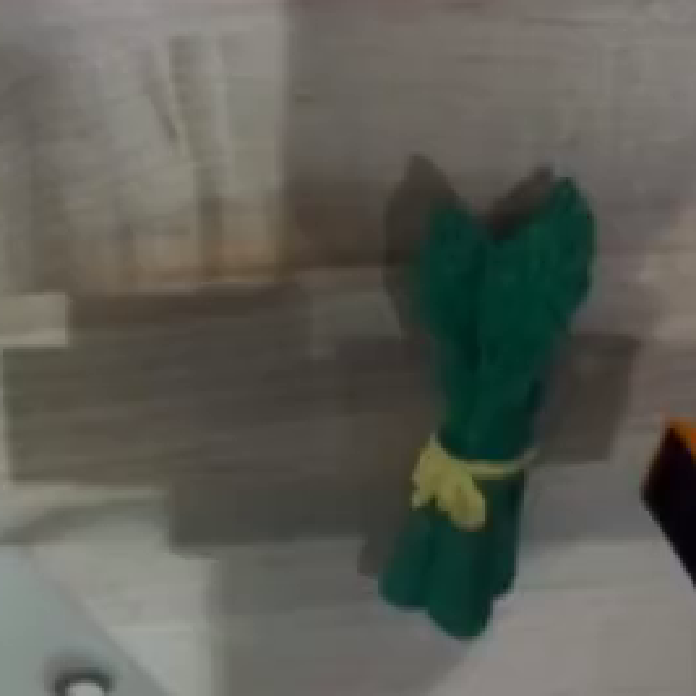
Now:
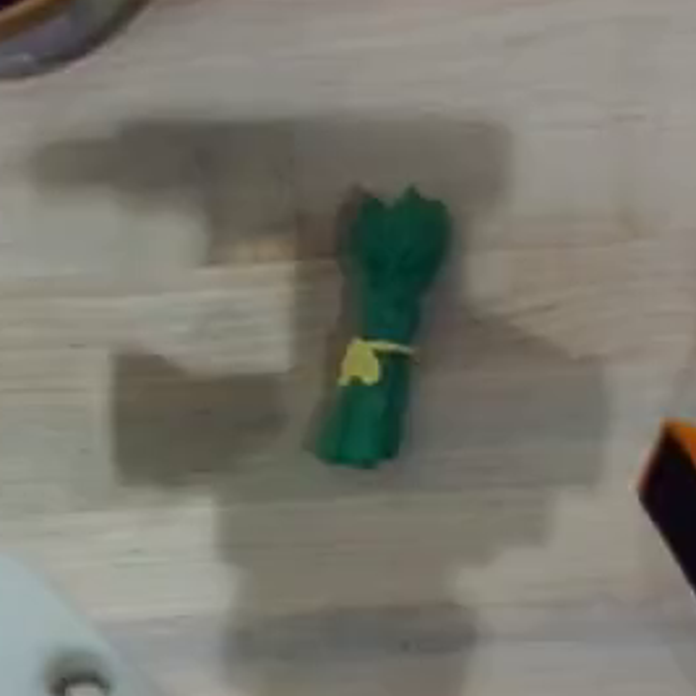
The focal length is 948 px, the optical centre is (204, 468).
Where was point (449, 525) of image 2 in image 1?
hidden
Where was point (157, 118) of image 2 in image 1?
out of view
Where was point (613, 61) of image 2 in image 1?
out of view
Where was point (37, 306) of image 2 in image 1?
out of view
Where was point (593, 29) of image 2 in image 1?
out of view
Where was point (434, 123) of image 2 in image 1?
out of view
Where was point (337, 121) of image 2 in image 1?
out of view
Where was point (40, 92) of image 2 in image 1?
out of view
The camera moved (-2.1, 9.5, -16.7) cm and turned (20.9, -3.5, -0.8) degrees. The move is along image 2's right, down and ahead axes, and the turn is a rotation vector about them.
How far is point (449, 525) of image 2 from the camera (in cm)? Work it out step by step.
Same point in image 1: hidden, so can't triangulate
Estimated depth ≈ 37.3 cm
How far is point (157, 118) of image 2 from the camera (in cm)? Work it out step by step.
Same point in image 1: out of view, so can't triangulate
Estimated depth ≈ 36.2 cm
